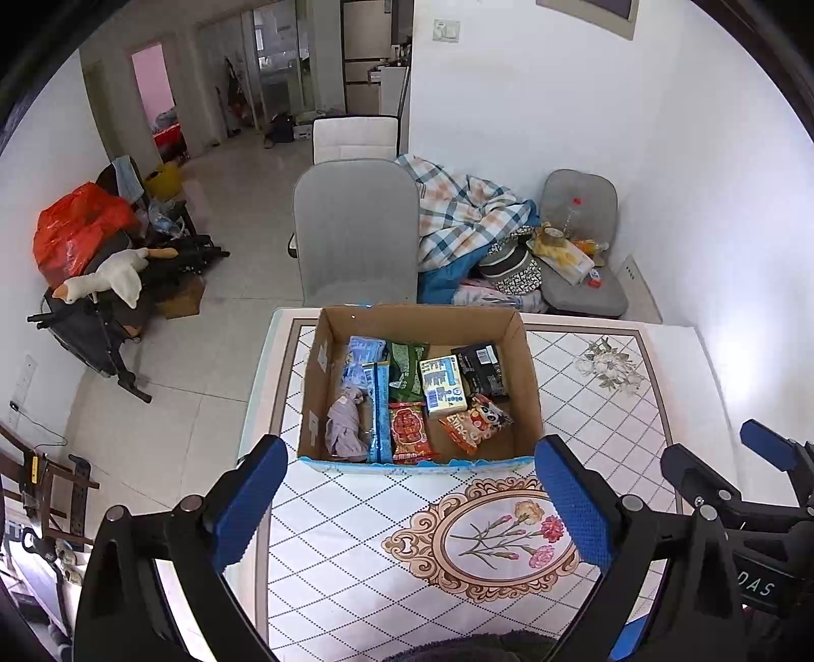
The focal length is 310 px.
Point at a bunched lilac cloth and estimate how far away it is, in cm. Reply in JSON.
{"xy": [346, 425], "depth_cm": 46.1}
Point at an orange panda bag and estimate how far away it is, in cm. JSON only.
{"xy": [475, 420], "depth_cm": 47.3}
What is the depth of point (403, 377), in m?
0.501
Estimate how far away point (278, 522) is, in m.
0.415
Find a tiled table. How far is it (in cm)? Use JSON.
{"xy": [610, 408], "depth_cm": 53.3}
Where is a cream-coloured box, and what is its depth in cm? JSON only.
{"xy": [442, 385], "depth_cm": 49.8}
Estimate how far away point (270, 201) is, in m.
2.156
